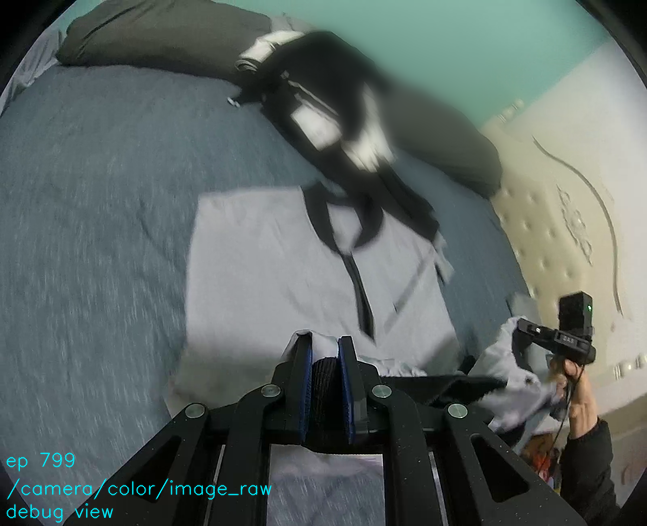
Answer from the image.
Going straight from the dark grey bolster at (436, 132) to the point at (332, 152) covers 54.4 cm.
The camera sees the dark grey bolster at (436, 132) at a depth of 74.3 cm.
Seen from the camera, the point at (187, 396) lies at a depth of 17.8 cm.
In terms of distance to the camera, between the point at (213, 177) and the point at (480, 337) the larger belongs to the point at (480, 337).
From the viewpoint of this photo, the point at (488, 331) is 54.1 cm away.
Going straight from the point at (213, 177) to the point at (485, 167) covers 108.7 cm.
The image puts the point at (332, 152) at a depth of 47.8 cm.
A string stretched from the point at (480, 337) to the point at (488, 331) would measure 5.8 cm.
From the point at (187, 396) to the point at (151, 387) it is 3.6 cm.
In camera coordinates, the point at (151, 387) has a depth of 16.3 cm.
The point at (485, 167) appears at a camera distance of 86.4 cm.
